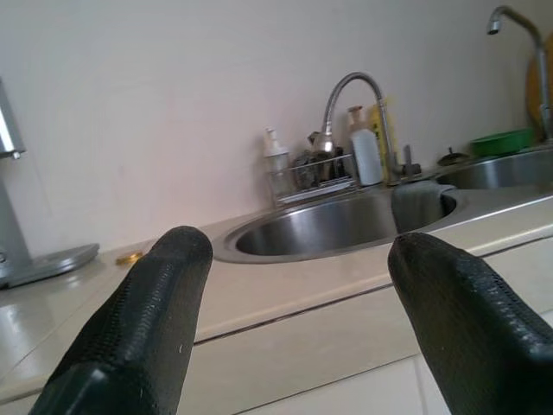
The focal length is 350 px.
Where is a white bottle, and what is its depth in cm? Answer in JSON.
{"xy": [364, 138], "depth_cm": 82.5}
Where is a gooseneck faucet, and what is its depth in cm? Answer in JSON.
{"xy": [529, 25], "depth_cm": 79.2}
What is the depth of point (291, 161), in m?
0.86
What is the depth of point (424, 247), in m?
0.09
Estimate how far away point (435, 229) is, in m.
0.39
